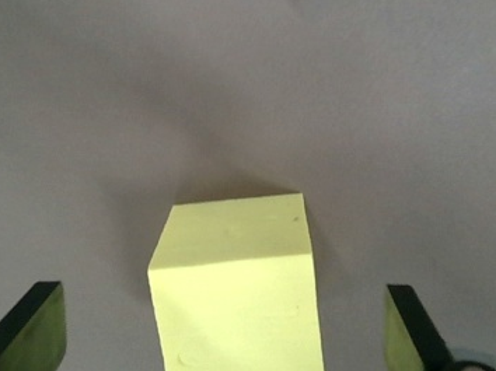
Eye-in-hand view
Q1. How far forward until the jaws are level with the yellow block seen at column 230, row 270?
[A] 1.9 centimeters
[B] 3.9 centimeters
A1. [B] 3.9 centimeters

